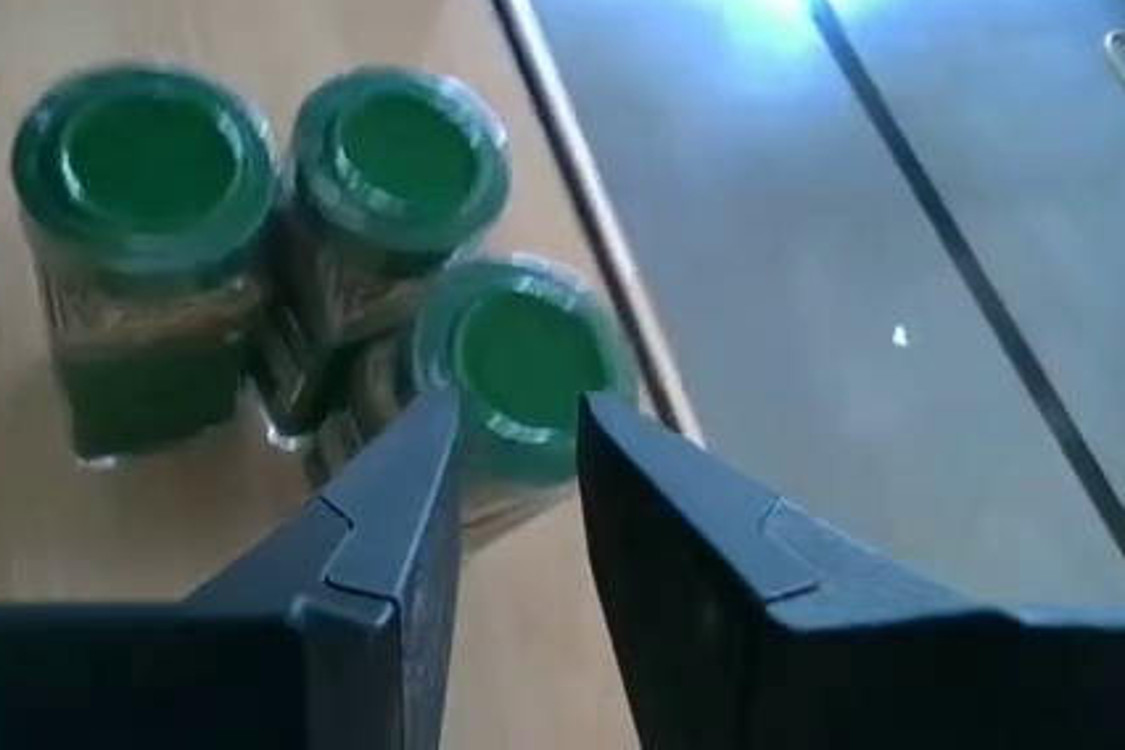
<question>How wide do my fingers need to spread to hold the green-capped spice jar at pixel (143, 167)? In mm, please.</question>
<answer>40</answer>
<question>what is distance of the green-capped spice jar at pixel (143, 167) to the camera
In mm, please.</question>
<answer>149</answer>
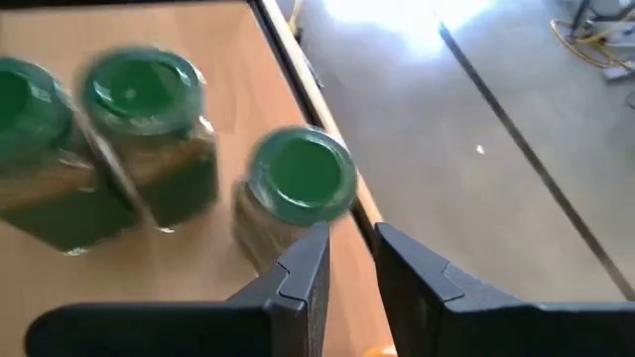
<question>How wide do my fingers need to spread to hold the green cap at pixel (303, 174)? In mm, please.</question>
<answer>42</answer>
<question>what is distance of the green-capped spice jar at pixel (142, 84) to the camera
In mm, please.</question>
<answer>124</answer>
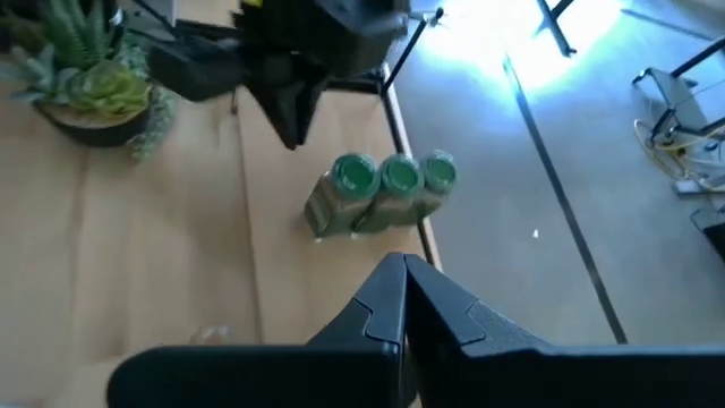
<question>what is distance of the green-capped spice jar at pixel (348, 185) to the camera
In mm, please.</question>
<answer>315</answer>
